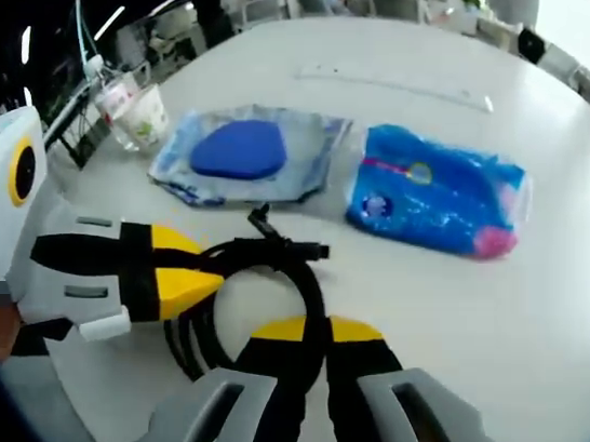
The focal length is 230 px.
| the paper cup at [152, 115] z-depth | 0.23 metres |
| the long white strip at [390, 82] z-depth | 0.25 metres |
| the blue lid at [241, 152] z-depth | 0.20 metres |
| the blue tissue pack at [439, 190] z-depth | 0.14 metres |
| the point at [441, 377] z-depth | 0.09 metres |
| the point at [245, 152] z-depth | 0.20 metres |
